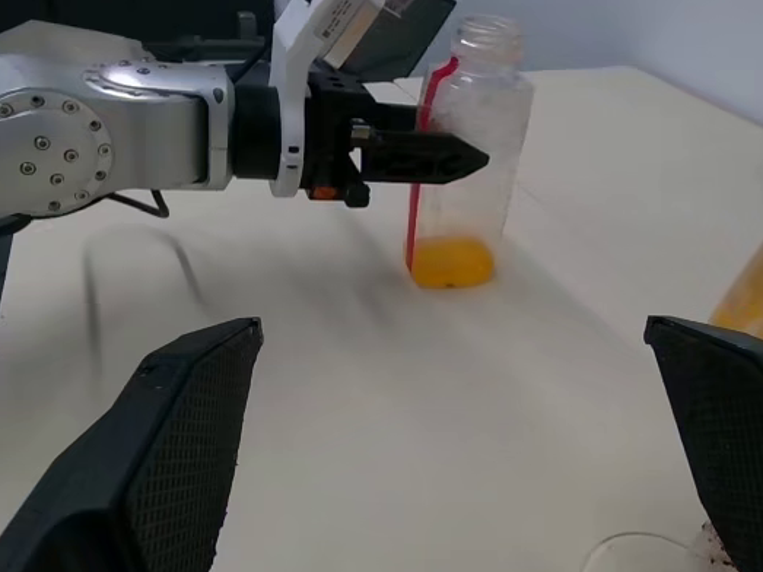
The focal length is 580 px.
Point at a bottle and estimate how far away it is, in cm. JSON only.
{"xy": [477, 98], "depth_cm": 32.2}
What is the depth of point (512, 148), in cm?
35.1
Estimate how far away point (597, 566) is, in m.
0.235
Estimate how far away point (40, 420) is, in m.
0.274
